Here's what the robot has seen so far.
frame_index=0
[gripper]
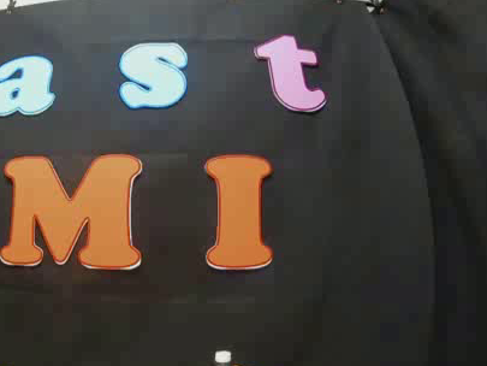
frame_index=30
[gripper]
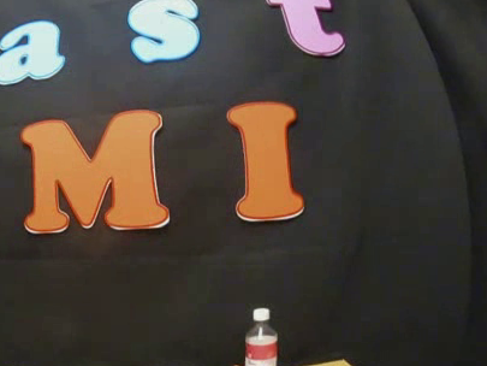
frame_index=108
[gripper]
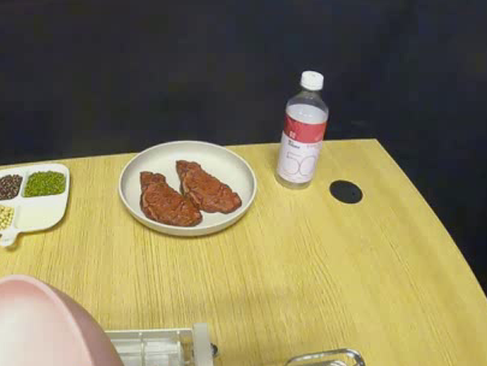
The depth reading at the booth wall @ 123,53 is 572 mm.
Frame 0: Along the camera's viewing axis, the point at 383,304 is 871 mm out.
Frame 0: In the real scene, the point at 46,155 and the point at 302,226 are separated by 638 mm, point to point.
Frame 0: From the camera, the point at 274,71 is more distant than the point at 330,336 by 176 mm.
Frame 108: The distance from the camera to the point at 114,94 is 621 mm.
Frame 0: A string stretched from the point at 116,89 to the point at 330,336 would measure 856 mm.
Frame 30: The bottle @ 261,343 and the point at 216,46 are 736 mm apart.
